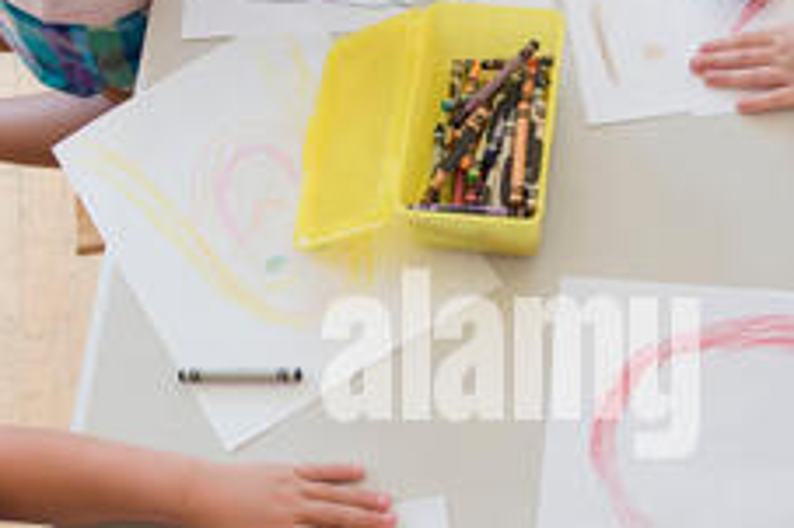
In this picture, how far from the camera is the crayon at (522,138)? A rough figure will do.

approximately 43 inches

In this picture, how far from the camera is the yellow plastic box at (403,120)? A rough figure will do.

approximately 43 inches

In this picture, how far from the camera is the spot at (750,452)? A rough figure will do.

approximately 41 inches

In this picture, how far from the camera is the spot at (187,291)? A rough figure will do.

approximately 43 inches

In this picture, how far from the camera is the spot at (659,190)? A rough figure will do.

approximately 44 inches

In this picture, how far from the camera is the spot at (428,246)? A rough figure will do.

approximately 43 inches

